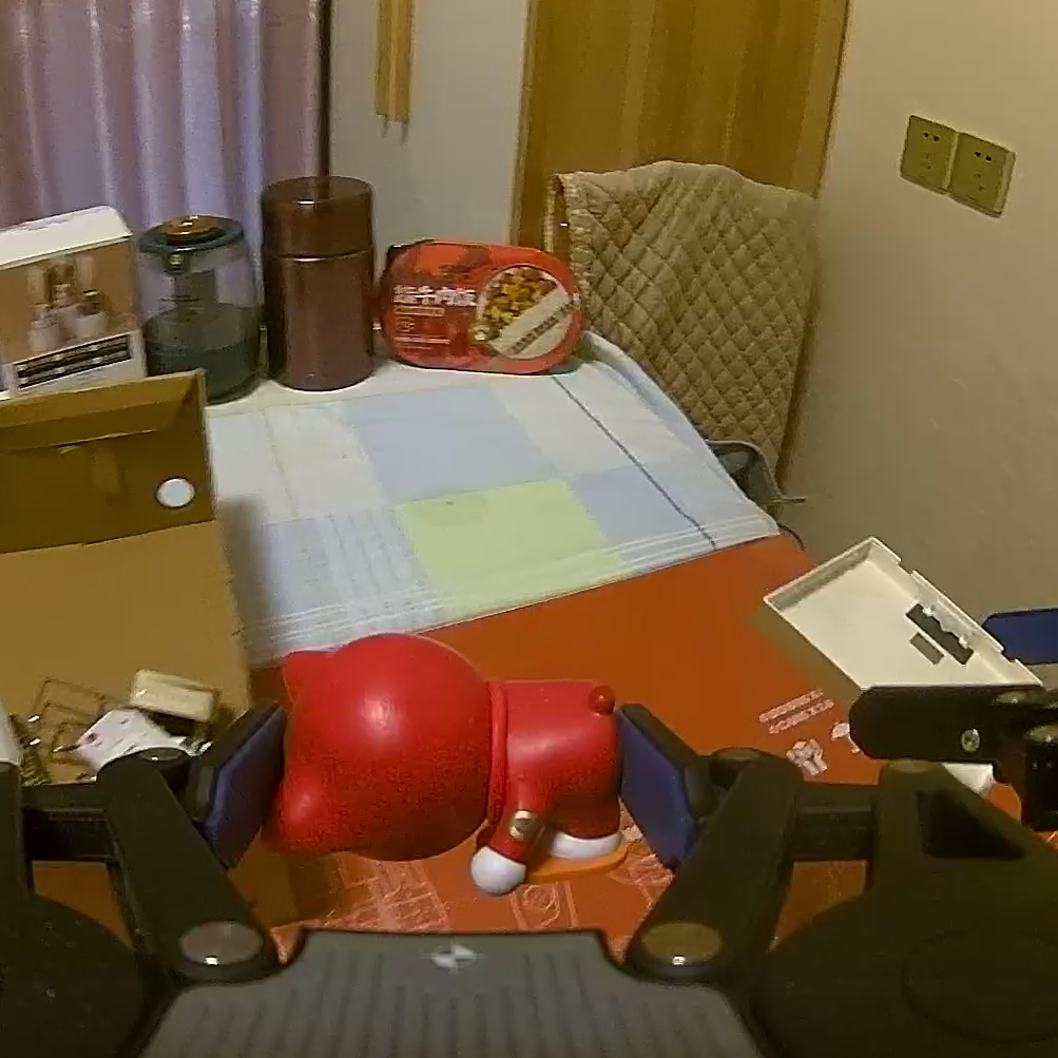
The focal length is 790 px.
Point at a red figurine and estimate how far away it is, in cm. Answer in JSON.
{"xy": [410, 752], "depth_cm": 12.9}
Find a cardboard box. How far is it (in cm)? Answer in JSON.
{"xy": [59, 276], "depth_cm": 58.1}
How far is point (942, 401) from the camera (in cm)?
90.5
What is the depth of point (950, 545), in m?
0.933
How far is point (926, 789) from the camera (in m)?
0.080
